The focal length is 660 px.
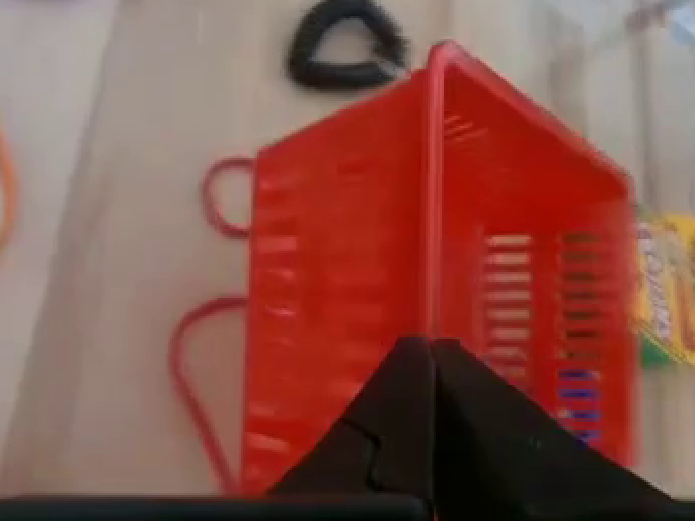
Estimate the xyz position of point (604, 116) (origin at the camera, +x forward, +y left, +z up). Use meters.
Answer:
(0.346, -0.138, 0.077)

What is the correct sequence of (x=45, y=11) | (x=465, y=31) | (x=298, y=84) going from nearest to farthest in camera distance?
(x=45, y=11)
(x=298, y=84)
(x=465, y=31)

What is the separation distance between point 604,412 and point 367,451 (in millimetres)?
134

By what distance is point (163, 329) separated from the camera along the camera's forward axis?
0.645ft

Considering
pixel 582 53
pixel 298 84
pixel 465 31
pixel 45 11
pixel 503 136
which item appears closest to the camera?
pixel 503 136

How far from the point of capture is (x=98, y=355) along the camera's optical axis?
0.185m

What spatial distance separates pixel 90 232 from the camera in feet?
0.631

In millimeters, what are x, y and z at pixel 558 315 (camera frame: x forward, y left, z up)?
(188, -61, -16)

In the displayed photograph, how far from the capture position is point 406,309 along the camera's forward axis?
11.7cm

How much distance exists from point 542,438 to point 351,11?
0.219m

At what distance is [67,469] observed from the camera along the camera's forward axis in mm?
174

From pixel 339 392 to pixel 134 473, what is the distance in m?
0.085

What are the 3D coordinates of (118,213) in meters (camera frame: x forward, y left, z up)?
(0.198, 0.068, 0.014)

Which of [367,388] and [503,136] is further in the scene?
[503,136]

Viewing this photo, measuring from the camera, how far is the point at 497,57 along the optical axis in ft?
1.018

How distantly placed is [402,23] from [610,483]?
253 millimetres

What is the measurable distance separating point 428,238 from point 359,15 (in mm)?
172

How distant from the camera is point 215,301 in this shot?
20.7cm

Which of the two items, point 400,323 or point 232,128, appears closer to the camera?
point 400,323

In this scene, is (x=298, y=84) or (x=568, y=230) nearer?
(x=568, y=230)

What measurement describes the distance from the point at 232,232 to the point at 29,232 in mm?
59

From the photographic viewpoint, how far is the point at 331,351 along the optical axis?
13.2 cm

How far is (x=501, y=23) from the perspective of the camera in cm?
31.8
